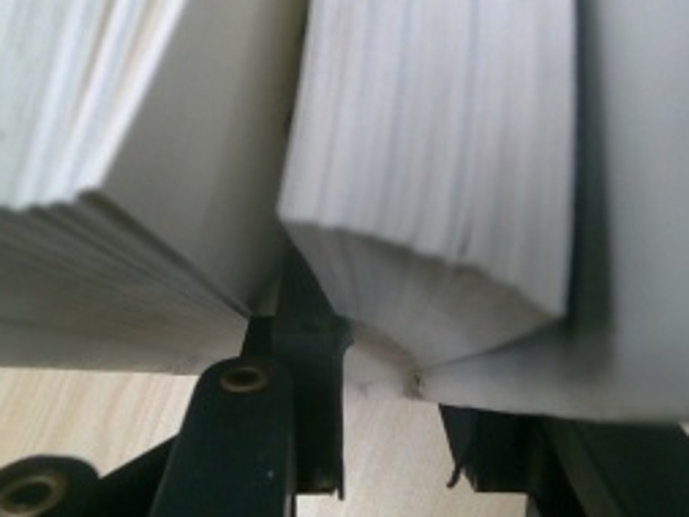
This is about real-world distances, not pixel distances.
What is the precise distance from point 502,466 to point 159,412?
193 mm

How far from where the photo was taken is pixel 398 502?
22.3cm

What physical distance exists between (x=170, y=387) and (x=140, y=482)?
18.7 cm

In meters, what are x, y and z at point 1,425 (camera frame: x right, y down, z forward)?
(-0.148, 0.072, 0.250)

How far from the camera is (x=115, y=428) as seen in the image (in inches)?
9.63

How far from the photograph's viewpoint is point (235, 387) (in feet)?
0.239

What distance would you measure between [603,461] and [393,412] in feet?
0.567

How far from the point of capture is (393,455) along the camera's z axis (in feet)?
0.743

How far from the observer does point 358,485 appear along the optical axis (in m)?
0.226

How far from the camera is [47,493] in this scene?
61 millimetres

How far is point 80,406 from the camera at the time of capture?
24.8cm

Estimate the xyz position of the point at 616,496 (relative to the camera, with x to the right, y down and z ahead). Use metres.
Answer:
(0.026, 0.023, 0.058)

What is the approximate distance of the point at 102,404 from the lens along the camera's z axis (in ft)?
0.812

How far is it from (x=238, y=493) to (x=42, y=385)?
0.232 m

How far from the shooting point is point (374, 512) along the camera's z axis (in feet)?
0.732

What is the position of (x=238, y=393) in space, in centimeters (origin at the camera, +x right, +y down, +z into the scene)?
(-1.3, 1.6, 7.1)
